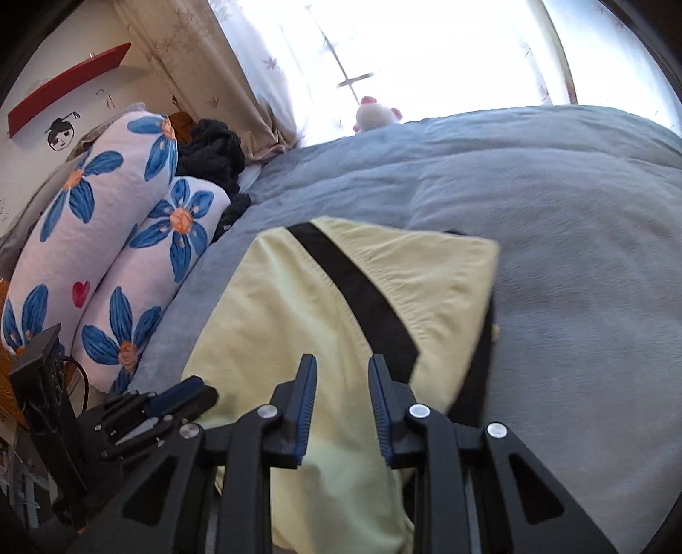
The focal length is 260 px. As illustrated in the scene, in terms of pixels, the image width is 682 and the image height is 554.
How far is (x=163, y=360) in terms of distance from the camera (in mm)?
349

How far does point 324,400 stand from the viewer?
147mm

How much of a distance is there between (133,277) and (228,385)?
407 millimetres

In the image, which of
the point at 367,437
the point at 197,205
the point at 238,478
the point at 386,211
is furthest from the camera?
the point at 197,205

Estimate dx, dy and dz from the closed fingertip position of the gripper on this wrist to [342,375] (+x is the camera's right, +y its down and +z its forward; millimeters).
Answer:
(-1, 13, 22)

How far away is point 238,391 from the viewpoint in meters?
0.173

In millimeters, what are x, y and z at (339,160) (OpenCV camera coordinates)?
(-5, -316, 570)

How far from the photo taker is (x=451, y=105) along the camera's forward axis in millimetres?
632

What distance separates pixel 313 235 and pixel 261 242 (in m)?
0.063

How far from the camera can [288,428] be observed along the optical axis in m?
0.072

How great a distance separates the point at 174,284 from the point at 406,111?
0.884 metres

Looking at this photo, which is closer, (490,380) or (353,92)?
(490,380)

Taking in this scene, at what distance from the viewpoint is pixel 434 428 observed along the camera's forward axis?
0.067 m

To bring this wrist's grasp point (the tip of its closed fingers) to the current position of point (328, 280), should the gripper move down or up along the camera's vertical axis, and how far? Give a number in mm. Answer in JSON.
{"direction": "up", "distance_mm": 46}

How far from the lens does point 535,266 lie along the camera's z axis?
0.604 ft

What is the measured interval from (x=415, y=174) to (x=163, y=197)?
1.824 feet

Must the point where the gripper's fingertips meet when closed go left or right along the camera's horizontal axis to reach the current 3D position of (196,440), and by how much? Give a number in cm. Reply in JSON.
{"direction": "left", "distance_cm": 4.5}

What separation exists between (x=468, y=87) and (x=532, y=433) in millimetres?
899

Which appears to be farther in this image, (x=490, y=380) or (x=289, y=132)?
(x=289, y=132)

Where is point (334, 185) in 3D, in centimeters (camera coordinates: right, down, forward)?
(-1.4, -20.3, 46.6)

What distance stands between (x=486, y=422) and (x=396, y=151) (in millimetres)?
518

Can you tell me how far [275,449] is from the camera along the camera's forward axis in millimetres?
64

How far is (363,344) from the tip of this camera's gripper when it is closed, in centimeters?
2.7

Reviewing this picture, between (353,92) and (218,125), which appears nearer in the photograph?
(218,125)

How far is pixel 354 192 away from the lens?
0.406m

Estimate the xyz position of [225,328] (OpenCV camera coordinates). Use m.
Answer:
(-0.100, 0.031, 0.208)

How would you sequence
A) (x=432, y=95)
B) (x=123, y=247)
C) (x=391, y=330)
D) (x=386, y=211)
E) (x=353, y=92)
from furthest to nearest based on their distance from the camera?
1. (x=353, y=92)
2. (x=432, y=95)
3. (x=123, y=247)
4. (x=386, y=211)
5. (x=391, y=330)
